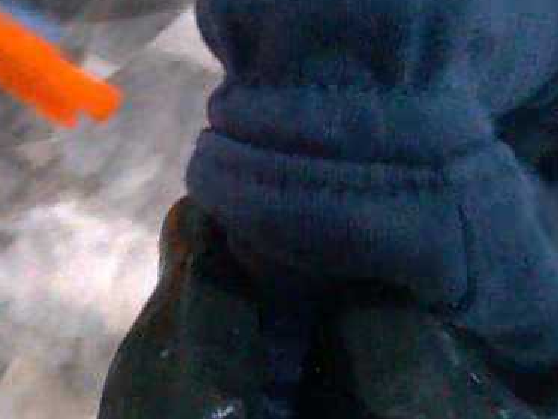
How much depth separates the point at 385,356 from the point at 20,328? Use millimetres. Roughly is fine. Use a full sentence. Depth-wise, the point at 20,328 exceeds the point at 385,356 by 917 mm.
How much depth separates the point at 241,63 from the point at 542,59? Use millimetres. Roughly is fine. Use a full sentence. Depth-wise, the point at 542,59 exceeds the point at 241,63 by 43 mm.
So is the point at 219,189 further from the camera than 100 mm, would you say? No
Give an estimate of the distance between the point at 241,63 and the point at 20,328. Use millimetres. Roughly is fine. Use a full sentence. Between the point at 241,63 and the point at 20,328, the distance is 1028 mm.
The point at 280,111 — depth? Use millimetres. Roughly is fine. Use a full sentence. Along the camera's viewing axis, the point at 280,111 is 67 mm out.
What's the camera's distance to the point at 500,309? Use millimetres. Roughly is fine. Answer in a sentence. The distance between the camera and the point at 500,309 comes out to 75 mm.
How far apart, point to point, are the point at 280,111 and the point at 500,309? Use millimetres. Roughly is fine. Use a full sentence. A straight line from the point at 280,111 to the point at 500,309 would be 36 mm long.
